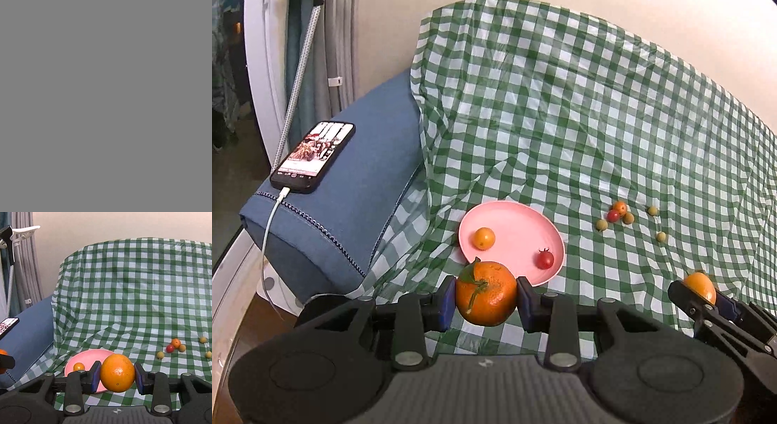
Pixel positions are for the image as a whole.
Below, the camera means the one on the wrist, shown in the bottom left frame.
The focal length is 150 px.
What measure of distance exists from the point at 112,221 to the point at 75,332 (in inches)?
28.40

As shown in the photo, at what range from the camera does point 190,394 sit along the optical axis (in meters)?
0.060

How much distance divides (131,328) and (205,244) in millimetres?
633

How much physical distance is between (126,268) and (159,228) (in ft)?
1.159

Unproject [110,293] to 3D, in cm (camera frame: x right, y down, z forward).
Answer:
(2.0, -12.6, 76.9)

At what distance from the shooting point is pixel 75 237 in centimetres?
94.1

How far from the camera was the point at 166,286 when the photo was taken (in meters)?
0.698

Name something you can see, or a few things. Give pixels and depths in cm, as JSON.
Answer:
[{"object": "plate", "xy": [89, 357], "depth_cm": 53.2}]

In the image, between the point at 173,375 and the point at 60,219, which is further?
the point at 60,219

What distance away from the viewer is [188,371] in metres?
0.417

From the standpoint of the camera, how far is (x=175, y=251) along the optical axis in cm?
67.7

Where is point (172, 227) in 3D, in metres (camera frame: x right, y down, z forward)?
(0.381, -0.553, 0.716)

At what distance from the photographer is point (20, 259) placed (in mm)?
816

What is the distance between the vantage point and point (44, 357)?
1.708 feet

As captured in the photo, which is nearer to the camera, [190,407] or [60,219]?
[190,407]

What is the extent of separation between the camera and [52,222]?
931mm

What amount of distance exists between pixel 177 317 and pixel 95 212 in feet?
2.747

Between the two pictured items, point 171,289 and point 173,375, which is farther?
point 171,289
